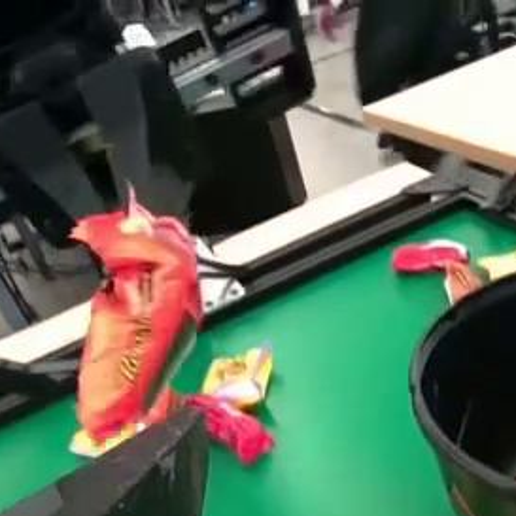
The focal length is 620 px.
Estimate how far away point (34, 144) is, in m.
0.204
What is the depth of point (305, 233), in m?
0.751
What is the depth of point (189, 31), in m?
0.221
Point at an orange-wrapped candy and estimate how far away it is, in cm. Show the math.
Location: (129, 331)
Edge pixels: (89, 323), (199, 323)
Apparent size = 199 − 89 = 110 px
True size ≈ 3.1 cm
Distance = focal length × true size ÷ apparent size = 620 × 3.1 ÷ 110 = 17.5 cm
